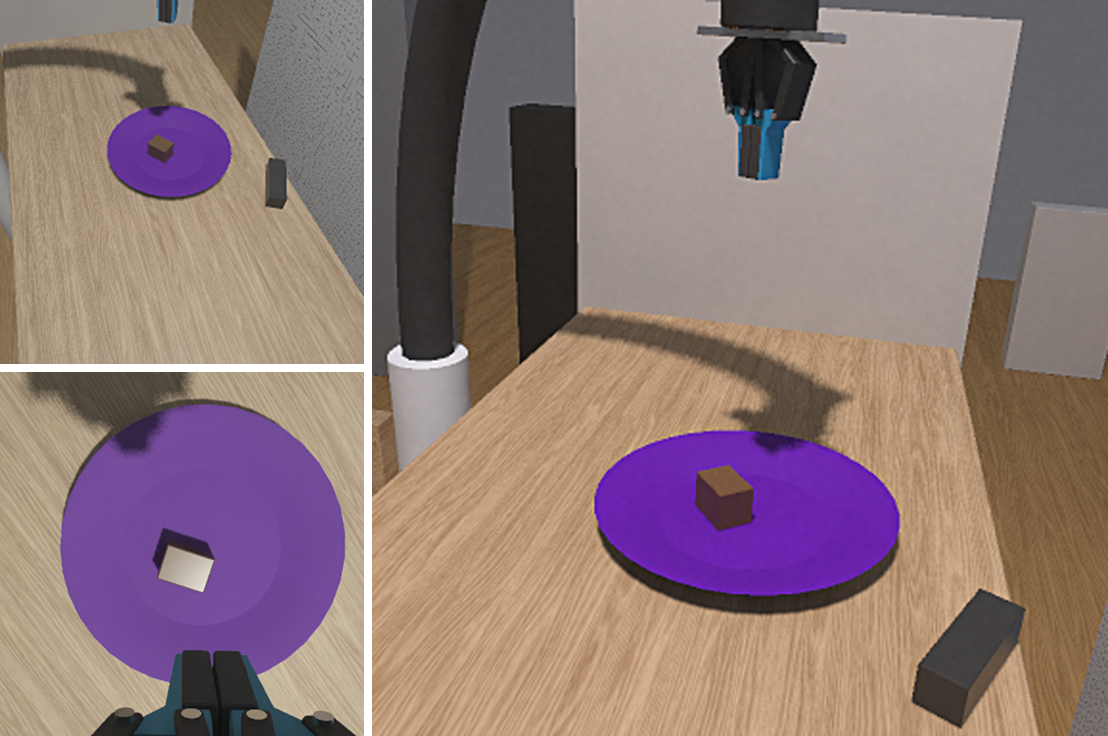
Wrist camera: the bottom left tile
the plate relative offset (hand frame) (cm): right by 2.3, then up by 4.2, then forward by 29.1
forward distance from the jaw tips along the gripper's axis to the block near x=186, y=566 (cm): 25.6
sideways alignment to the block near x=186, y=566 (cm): left by 0.6
